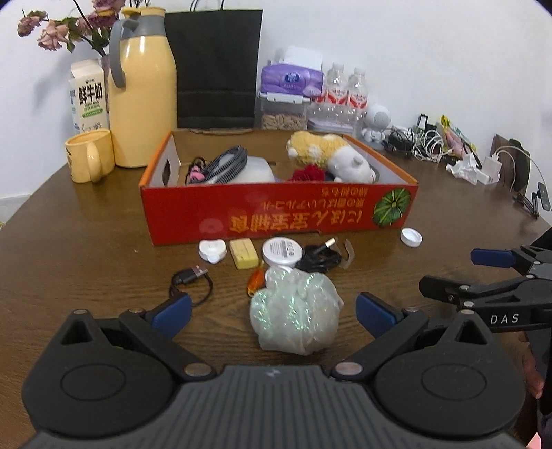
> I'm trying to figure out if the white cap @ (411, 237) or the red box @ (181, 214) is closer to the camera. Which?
the red box
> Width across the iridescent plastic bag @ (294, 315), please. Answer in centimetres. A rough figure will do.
6cm
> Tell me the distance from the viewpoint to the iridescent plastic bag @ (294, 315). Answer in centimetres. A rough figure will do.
15cm
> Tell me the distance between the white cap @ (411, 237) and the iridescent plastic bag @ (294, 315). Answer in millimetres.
229mm
